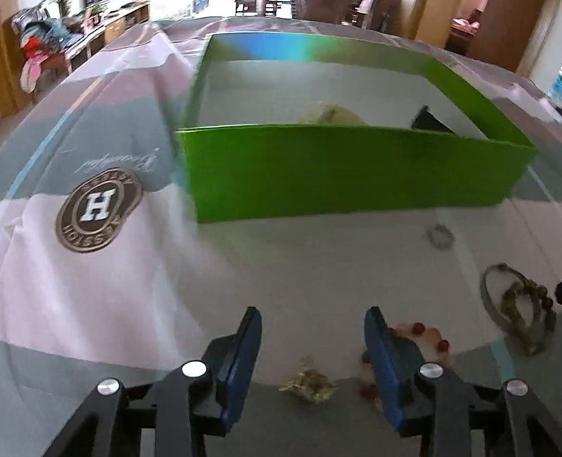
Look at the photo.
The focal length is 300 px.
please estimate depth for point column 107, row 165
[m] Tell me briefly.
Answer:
The distance between the lens and point column 107, row 165 is 0.231 m.
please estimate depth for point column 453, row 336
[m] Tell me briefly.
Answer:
The distance between the lens and point column 453, row 336 is 0.154 m.
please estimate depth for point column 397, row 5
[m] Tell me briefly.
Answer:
The distance between the lens and point column 397, row 5 is 1.854 m.
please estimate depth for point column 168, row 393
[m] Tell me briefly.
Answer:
The distance between the lens and point column 168, row 393 is 0.065 m.
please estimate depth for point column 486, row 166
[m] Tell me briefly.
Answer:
The distance between the lens and point column 486, row 166 is 0.187 m.
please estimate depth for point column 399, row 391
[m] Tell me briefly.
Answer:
The distance between the lens and point column 399, row 391 is 0.065 m.
